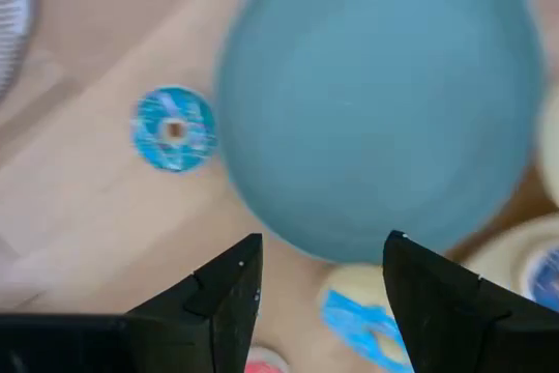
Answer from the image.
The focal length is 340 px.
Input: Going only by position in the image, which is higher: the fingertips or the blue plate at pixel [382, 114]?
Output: The blue plate at pixel [382, 114] is higher in the image.
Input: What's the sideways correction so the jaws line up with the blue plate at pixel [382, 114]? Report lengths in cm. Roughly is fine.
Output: Approximately 5 cm to the right.
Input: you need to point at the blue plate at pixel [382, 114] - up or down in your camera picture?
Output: The gripper should go up.
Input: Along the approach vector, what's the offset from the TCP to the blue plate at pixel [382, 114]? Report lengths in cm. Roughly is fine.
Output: Looks like 11 cm.
